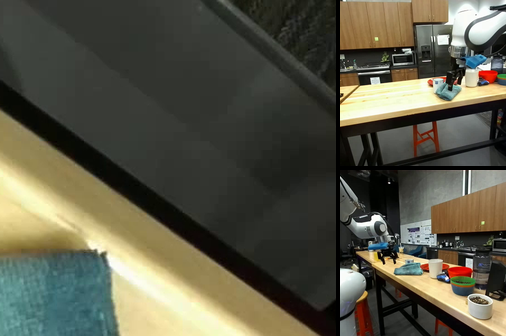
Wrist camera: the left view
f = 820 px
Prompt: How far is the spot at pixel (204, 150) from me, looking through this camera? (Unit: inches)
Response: 52.6 inches

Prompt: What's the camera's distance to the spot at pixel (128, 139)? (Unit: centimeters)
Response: 131.6 centimeters

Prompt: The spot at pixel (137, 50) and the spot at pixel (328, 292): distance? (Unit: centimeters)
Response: 54.3 centimeters

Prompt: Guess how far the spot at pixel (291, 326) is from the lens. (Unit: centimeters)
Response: 31.0 centimeters

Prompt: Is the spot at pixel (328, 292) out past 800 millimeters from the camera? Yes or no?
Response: Yes

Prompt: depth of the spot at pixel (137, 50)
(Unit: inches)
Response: 49.6 inches

